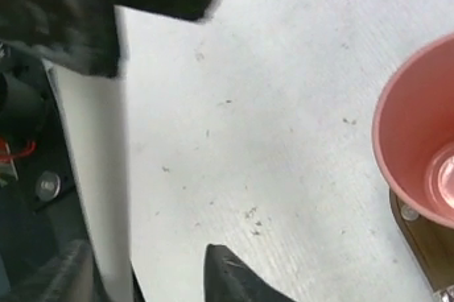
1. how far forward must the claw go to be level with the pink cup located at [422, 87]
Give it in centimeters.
About 11 cm.
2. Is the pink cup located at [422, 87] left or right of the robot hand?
Right.
